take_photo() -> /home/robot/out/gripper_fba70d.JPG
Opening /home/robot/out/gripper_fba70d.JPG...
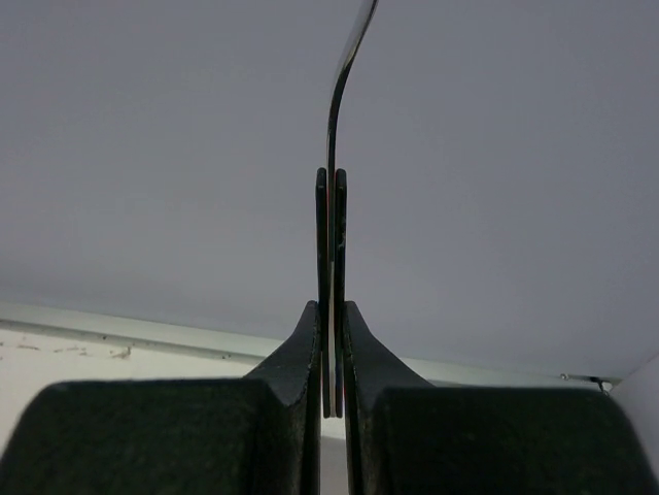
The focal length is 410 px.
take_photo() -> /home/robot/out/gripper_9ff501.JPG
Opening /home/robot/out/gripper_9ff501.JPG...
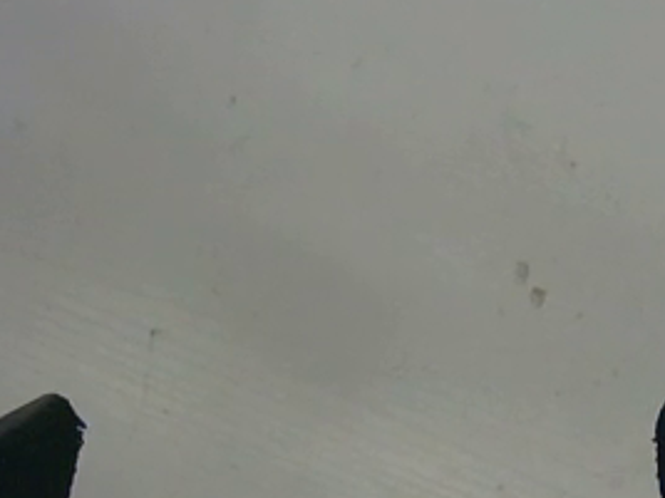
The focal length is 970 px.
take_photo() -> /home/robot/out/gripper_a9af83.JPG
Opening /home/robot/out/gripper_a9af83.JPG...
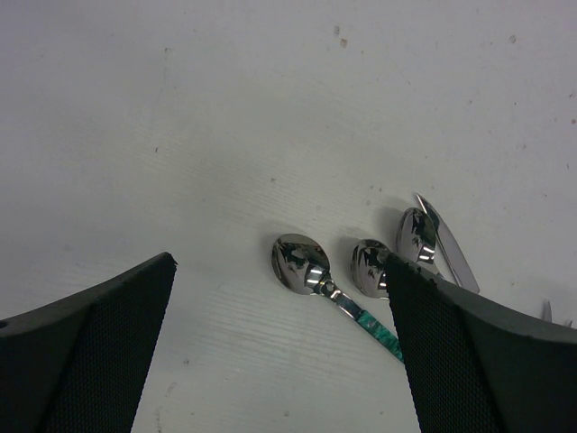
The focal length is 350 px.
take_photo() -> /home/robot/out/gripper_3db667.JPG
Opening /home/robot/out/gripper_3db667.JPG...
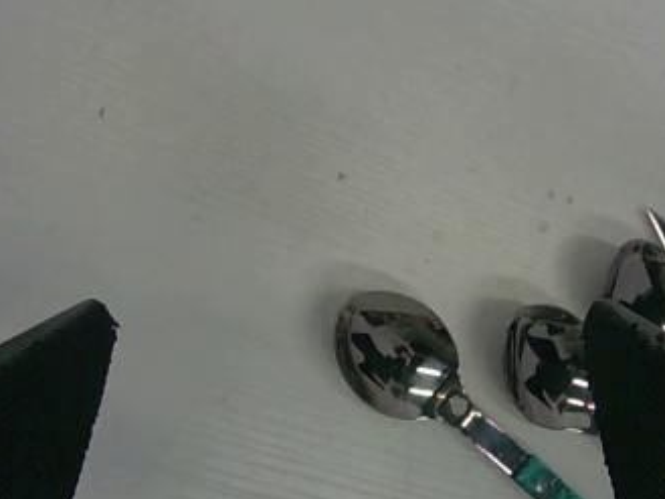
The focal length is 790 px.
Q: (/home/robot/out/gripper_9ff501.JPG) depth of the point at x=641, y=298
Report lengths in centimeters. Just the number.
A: 37.2
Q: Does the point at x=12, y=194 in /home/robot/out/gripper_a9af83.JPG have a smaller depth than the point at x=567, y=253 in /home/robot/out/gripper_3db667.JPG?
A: yes
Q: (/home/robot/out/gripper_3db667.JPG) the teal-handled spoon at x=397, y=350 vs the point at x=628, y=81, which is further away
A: point at x=628, y=81
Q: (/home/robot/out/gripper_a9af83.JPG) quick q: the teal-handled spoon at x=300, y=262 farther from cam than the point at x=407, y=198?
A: no
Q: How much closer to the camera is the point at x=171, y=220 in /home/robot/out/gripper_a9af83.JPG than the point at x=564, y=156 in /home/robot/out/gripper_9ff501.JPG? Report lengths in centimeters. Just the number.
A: 12.1
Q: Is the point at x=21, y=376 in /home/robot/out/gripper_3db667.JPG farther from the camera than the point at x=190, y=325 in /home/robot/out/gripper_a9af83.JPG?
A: no
